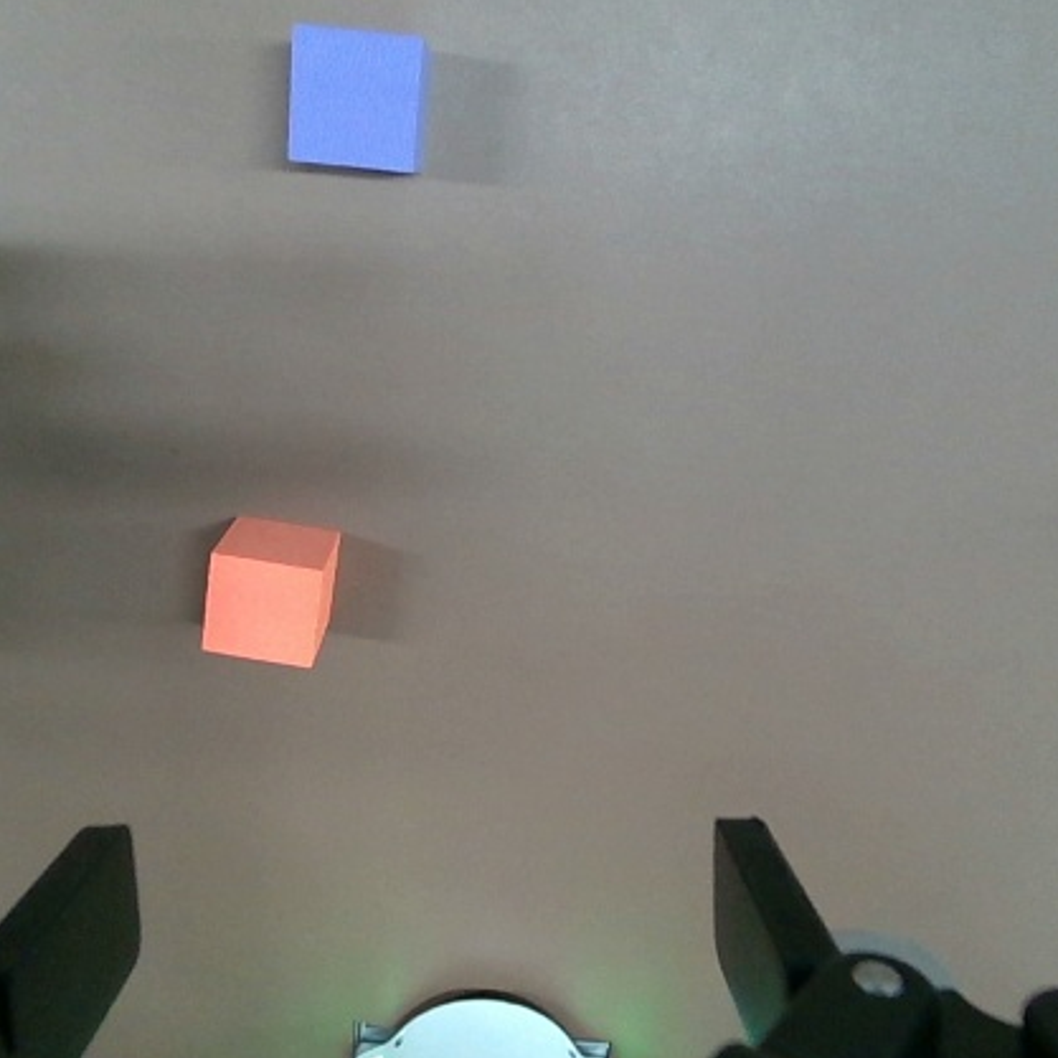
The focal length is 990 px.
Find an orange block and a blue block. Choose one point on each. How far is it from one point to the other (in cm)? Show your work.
Orange block: at (272, 567), depth ≈ 52.5 cm
Blue block: at (359, 82), depth ≈ 44.7 cm
Difference in the image plane ≈ 23.5 cm
Depth difference = 52.5 − 44.7 = 7.8 cm
Straight-line distance = √(difference in the image plane² + depth difference²) = √(23.5² + 7.8²) = 24.8 cm
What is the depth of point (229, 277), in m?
0.531
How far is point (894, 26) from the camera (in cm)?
49.0
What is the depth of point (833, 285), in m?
0.531
